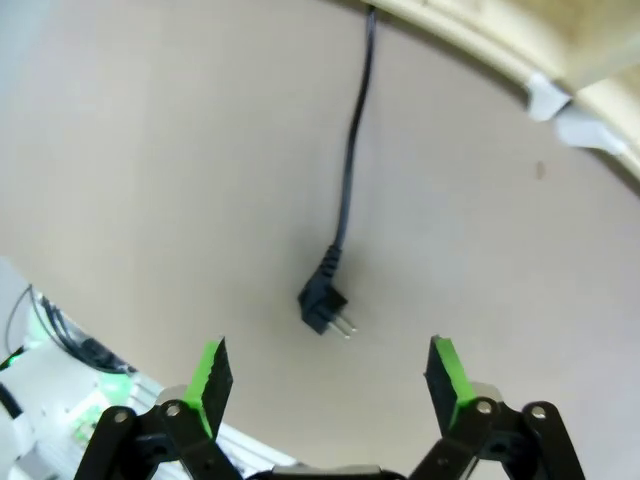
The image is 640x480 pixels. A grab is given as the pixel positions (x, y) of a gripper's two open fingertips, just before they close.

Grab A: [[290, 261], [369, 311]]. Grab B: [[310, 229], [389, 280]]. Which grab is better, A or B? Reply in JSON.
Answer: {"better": "A", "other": "slips"}

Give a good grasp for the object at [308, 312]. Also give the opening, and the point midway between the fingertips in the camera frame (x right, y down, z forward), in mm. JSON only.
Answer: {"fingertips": [[300, 269], [357, 307]], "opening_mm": 57, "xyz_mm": [7, 32, 296]}

